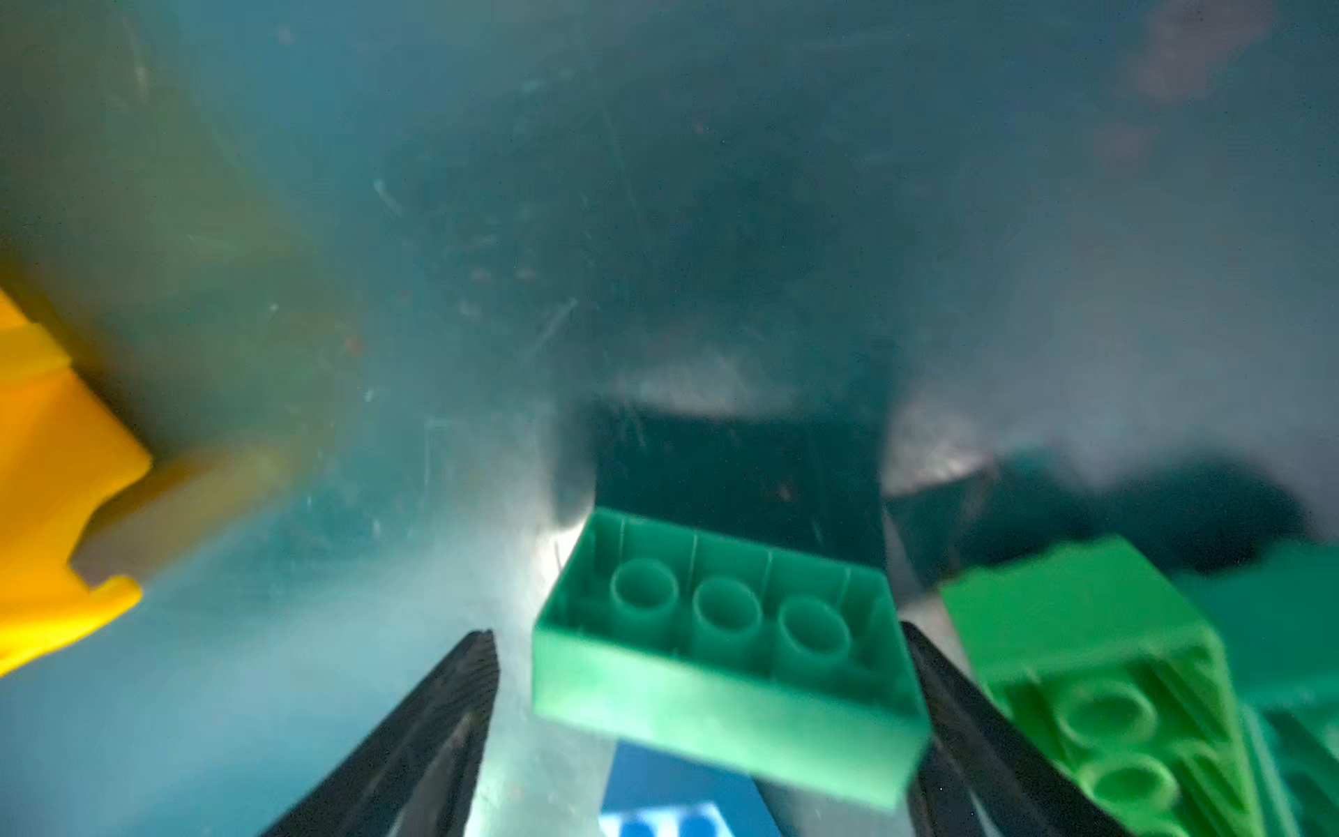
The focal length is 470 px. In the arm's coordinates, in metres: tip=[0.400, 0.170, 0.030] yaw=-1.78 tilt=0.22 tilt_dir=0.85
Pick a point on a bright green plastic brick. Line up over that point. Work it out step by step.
Bright green plastic brick: at (648, 637)
Going straight down, the gripper lands at: (665, 660)
Offset right in the picture ≈ -0.001 m
Offset up in the picture ≈ 0.017 m
Picture right, in the arm's axes = (cos(yaw), sin(yaw)) = (cos(-1.78), sin(-1.78)) = (-0.208, -0.978)
Picture up, in the arm's axes = (-sin(yaw), cos(yaw)) = (0.978, -0.208)
Move = offset right · picture right + offset up · picture up = -0.001 · (-0.208, -0.978) + 0.017 · (0.978, -0.208) = (0.017, -0.003) m
Goal = tip + move = (0.400, 0.170) + (0.017, -0.003) = (0.417, 0.167) m
Distance to move = √(0.017² + (-0.003)²) = 0.017 m
Lined up to begin with (within 0.02 m)? 0.017 < 0.02, so yes
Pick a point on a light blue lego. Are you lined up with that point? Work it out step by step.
Light blue lego: at (667, 794)
Going straight down, the gripper lands at: (665, 660)
Offset right in the picture ≈ 0.000 m
Offset up in the picture ≈ -0.041 m
Picture right, in the arm's axes = (cos(yaw), sin(yaw)) = (cos(-1.78), sin(-1.78)) = (-0.208, -0.978)
Picture up, in the arm's axes = (-sin(yaw), cos(yaw)) = (0.978, -0.208)
Move = offset right · picture right + offset up · picture up = 0.000 · (-0.208, -0.978) + (-0.041) · (0.978, -0.208) = (-0.040, 0.009) m
Goal = tip + move = (0.400, 0.170) + (-0.040, 0.009) = (0.360, 0.179) m
Distance to move = √((-0.040)² + 0.009²) = 0.041 m
Lined up (within 0.02 m)? 0.041 ≥ 0.02, so no
